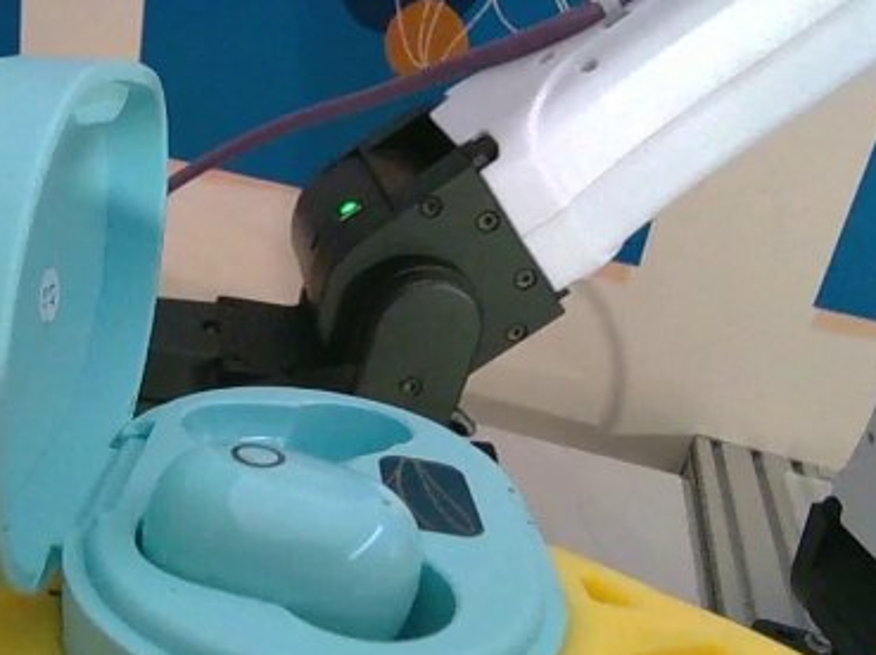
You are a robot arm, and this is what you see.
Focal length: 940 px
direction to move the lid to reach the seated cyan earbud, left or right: right
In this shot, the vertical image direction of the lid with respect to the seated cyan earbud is up.
